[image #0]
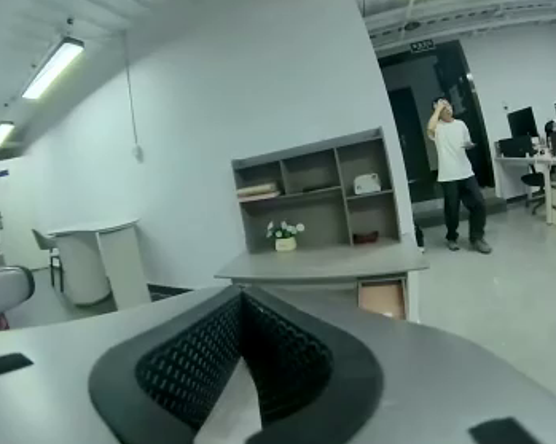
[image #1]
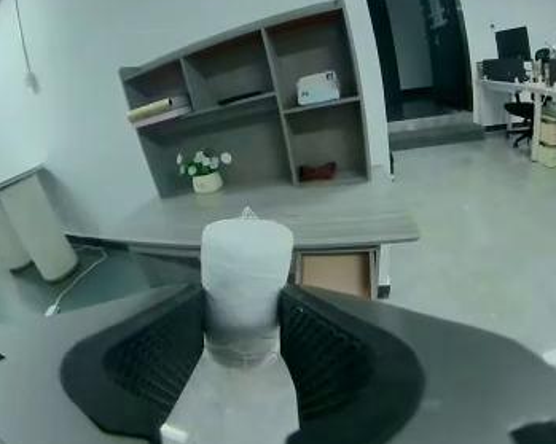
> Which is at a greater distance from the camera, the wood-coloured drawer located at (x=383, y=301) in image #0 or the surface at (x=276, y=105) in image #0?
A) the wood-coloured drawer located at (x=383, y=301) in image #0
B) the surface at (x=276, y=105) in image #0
B)
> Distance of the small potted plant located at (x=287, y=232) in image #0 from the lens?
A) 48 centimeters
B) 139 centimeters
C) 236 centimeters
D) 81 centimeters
B)
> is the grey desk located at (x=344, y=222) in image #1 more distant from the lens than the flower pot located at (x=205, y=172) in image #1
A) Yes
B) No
B)
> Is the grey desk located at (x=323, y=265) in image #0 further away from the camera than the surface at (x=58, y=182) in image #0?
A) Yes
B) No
B)
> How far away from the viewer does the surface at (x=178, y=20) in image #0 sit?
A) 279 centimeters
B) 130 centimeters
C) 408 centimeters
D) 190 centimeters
B)
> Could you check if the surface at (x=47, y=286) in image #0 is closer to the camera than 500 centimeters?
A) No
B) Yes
B)
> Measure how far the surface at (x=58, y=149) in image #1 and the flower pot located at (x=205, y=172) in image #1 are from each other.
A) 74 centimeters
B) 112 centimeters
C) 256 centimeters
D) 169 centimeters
B)
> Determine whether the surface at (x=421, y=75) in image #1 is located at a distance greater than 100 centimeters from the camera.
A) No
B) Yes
B)
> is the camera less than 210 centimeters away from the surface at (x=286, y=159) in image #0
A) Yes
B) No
A)
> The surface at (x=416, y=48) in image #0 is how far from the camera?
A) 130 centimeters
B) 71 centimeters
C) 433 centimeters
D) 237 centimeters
D)
